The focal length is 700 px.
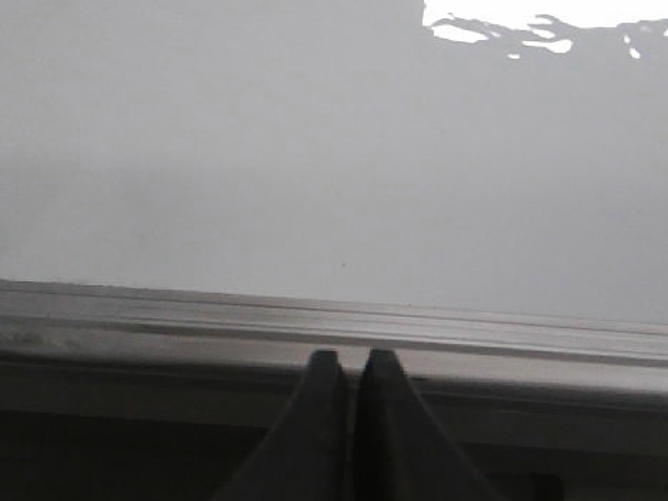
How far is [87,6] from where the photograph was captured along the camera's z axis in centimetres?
20.2

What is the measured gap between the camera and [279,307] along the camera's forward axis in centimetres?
19.0

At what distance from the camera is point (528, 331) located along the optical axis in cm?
18.5

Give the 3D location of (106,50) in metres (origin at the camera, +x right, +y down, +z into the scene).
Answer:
(-0.065, -0.057, 0.200)

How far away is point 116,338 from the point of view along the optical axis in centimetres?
18.8

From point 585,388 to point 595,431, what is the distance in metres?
0.016

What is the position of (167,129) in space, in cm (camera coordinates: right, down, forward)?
(-4.7, -3.4, 19.7)

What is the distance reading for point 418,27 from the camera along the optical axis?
195 millimetres

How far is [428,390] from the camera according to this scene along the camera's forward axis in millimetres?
181

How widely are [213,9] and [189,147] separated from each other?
0.041m

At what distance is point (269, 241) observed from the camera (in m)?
0.193

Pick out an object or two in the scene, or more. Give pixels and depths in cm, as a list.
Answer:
- rail [324, 321]: 18.8 cm

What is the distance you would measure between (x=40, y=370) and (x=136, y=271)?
0.034 meters

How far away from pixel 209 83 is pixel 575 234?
0.359ft

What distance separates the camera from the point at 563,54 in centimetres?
19.1
